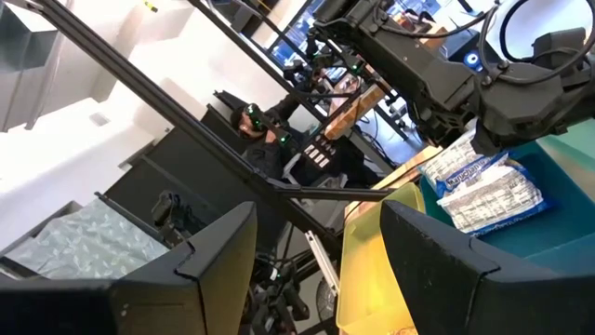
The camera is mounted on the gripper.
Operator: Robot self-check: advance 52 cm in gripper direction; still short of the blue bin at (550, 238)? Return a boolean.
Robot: false
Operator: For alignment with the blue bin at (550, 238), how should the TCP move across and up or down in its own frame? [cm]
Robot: It's 31.2 cm right and 16.6 cm down in the gripper's frame.
